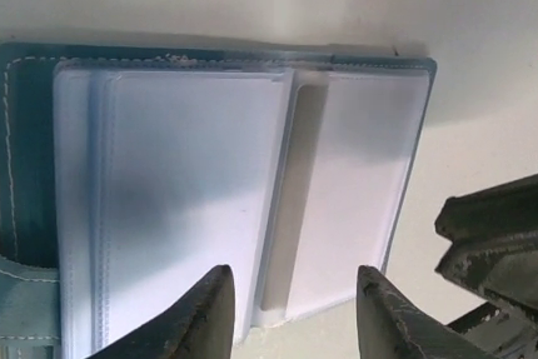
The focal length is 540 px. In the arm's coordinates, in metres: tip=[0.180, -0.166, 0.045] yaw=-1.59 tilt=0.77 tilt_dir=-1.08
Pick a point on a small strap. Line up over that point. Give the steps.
Small strap: at (6, 313)
Spot straight below the gripper: (230, 231)
Error right in the picture ≈ -0.066 m
Error up in the picture ≈ 0.008 m (as if seen from straight overhead; perspective puts the point's pixel below the landing spot)
Picture right, in the arm's axes = (cos(yaw), sin(yaw)) = (cos(-1.59), sin(-1.59)) = (-0.019, -1.000)
Picture up, in the arm's axes = (-sin(yaw), cos(yaw)) = (1.000, -0.019)
Move = error right * picture right + error up * picture up = -0.066 * (-0.019, -1.000) + 0.008 * (1.000, -0.019) = (0.009, 0.066) m
Target = tip + move = (0.180, -0.166) + (0.009, 0.066) = (0.189, -0.100) m
Length of the move = sqrt(0.009^2 + 0.066^2) = 0.067 m
Lined up before the move (within 0.02 m)? 0.067 >= 0.02, so no
